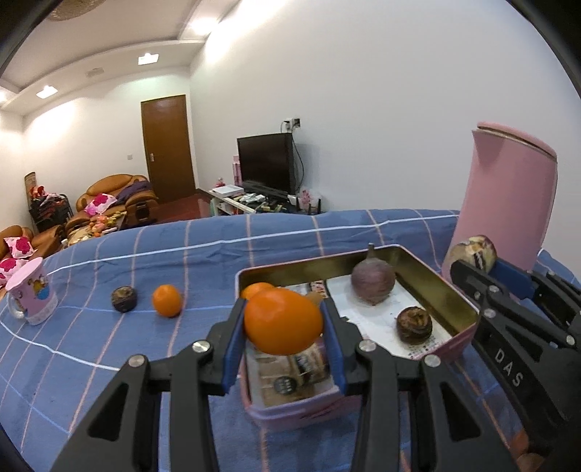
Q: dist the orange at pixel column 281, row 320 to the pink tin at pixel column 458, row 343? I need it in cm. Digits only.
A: 14.4
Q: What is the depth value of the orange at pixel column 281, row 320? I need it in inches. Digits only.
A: 3.7
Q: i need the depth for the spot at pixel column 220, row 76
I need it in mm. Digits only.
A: 2133
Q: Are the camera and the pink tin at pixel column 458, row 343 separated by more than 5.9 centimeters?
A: yes
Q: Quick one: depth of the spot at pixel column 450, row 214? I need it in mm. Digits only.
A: 313
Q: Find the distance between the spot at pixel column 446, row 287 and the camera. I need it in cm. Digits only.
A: 17.5
